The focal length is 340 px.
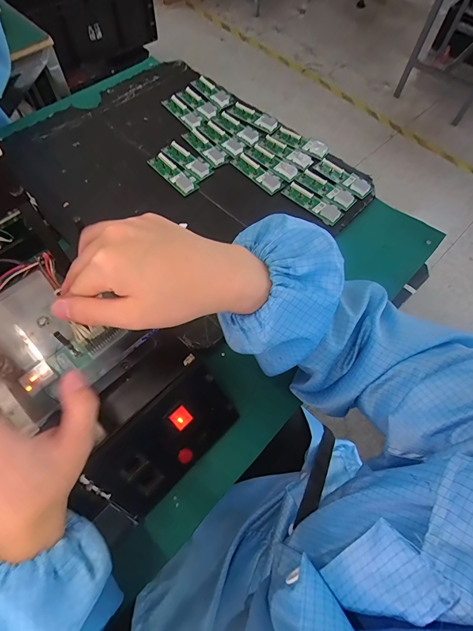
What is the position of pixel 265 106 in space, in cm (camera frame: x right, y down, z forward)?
(19.2, -137.0, 220.3)

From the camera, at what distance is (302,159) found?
1.873ft

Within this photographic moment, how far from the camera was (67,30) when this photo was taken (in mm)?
1328

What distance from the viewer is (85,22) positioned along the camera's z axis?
1.343 m

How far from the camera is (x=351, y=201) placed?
1.725 ft

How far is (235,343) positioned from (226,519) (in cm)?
38.0

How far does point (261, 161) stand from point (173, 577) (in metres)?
0.653

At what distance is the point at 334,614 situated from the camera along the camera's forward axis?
19.1 centimetres

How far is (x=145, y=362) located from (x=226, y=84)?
2.646m

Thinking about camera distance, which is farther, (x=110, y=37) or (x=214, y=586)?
(x=110, y=37)

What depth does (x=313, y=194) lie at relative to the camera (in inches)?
21.08

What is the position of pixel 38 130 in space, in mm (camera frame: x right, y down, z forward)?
(-348, -325, 590)

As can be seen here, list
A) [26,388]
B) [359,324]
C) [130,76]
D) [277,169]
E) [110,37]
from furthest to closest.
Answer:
[110,37]
[130,76]
[277,169]
[359,324]
[26,388]

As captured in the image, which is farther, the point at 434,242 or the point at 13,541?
the point at 434,242

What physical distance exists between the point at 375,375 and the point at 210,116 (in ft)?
1.815

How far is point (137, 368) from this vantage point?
0.326 m

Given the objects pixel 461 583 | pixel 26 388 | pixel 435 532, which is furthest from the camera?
pixel 26 388

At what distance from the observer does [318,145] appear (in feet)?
1.885

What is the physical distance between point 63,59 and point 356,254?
1616 mm

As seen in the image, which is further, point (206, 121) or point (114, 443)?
point (206, 121)

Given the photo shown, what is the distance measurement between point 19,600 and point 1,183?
0.258m

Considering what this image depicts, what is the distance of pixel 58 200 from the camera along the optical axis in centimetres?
51.4

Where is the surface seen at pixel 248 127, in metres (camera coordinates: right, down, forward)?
(0.022, -0.341, 0.607)
